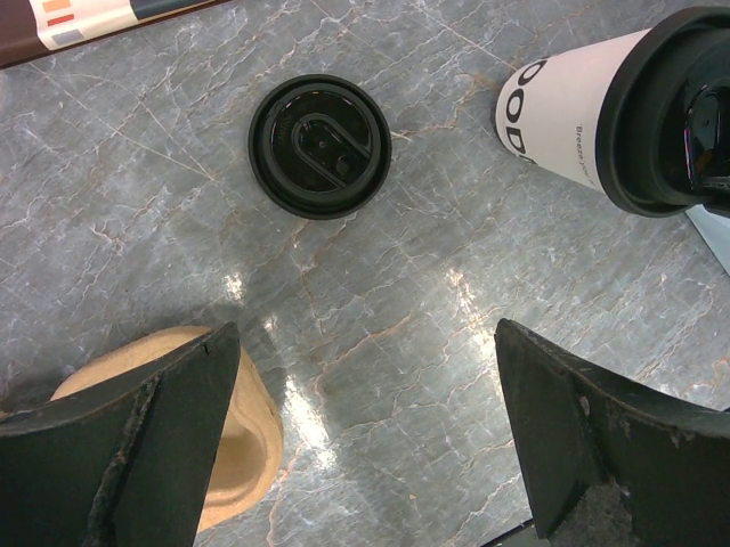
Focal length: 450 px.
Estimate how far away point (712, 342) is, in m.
0.347
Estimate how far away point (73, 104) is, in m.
0.260
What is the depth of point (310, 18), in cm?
27.8
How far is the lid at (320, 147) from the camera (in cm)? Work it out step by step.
True span ≈ 8.8 cm
Edge pixels: (249, 147), (390, 147)
Span in the image = 390 - 249 = 141 px
Distance = focal length × true span / span in the image = 450 × 8.8 / 141 = 28.1 cm
